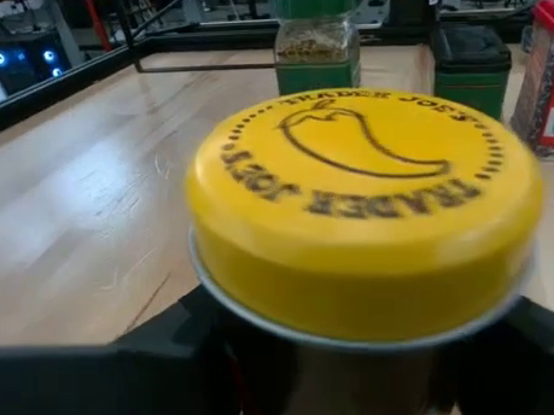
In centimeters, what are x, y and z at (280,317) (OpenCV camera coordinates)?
(0.1, 1.5, 5.4)

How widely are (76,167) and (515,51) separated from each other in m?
0.44

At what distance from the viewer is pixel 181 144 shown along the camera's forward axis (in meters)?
0.32

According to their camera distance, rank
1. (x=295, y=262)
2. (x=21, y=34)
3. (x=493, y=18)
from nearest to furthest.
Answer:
(x=295, y=262), (x=493, y=18), (x=21, y=34)

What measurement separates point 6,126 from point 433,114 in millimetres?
479

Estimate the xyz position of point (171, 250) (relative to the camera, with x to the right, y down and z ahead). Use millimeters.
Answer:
(-55, 23, 214)

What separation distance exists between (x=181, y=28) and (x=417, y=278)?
65.8 cm

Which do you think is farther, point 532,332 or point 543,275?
point 543,275

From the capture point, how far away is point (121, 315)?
18.2 cm

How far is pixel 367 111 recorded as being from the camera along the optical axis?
7.1 centimetres

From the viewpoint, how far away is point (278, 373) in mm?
63

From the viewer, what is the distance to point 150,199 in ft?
0.85

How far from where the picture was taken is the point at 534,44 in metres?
0.22

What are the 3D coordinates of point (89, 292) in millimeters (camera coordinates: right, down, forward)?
(-90, 41, 197)

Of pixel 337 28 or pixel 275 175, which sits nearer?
pixel 275 175

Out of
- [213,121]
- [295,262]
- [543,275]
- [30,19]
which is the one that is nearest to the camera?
[295,262]

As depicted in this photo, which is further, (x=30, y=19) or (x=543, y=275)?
(x=30, y=19)

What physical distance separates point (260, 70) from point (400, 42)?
0.573ft

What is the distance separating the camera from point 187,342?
62 millimetres

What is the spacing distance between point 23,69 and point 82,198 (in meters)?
3.52

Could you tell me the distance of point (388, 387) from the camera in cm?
5.9

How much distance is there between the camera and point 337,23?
0.643 ft
